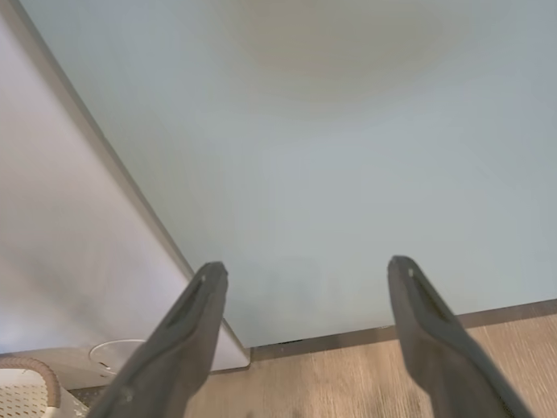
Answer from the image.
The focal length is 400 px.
- the point at x=517, y=286 depth value: 14.7 in
- camera proximity the point at x=361, y=226 vs the point at x=324, y=12: the point at x=324, y=12
- the point at x=533, y=225 camera range: 12.0 in
- Euclidean the point at x=517, y=286–the point at x=361, y=226: 8.0 in
- the point at x=345, y=205 compared to the point at x=261, y=102, nearer: the point at x=261, y=102
- the point at x=435, y=332 camera range: 2.9 in
- direct distance the point at x=261, y=102–the point at x=533, y=225: 9.6 in
